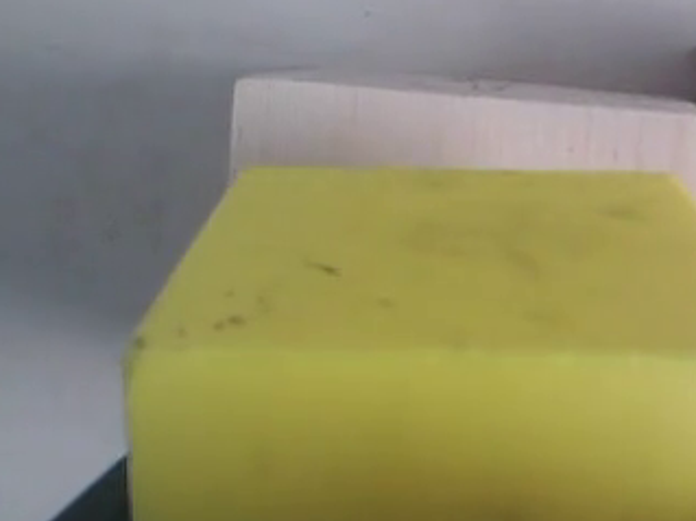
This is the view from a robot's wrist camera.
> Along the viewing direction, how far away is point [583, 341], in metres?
roughly 0.086 m
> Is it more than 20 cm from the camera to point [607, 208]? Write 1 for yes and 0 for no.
0
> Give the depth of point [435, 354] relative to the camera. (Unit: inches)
roughly 3.3 in
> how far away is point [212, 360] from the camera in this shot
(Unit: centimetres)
roughly 8.6 cm
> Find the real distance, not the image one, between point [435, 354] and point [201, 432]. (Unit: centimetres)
roughly 2.0 cm
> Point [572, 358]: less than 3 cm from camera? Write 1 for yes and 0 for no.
0
